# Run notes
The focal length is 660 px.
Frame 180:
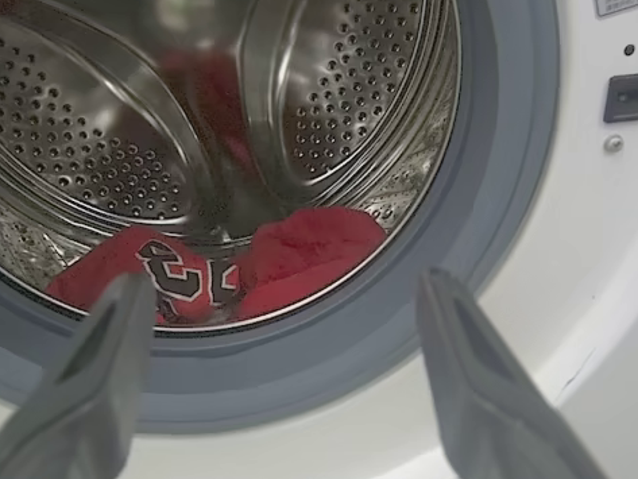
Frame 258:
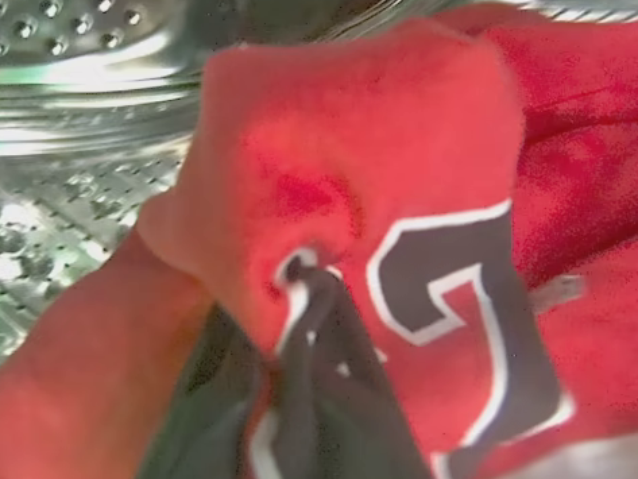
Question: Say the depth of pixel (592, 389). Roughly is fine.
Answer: Depth: 0.18 m.

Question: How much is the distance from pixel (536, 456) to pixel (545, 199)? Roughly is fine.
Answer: It comes to 0.08 m.

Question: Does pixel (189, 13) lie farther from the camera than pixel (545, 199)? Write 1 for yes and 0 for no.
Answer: 1

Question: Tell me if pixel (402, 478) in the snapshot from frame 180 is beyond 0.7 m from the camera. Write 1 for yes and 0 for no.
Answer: 0

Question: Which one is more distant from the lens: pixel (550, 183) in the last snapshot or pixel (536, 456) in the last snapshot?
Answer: It's pixel (550, 183) in the last snapshot.

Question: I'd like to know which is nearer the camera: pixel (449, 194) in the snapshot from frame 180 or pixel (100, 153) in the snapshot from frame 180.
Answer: Closer: pixel (449, 194) in the snapshot from frame 180

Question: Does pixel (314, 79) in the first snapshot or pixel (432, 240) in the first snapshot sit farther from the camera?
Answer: Pixel (314, 79) in the first snapshot, I'd say.

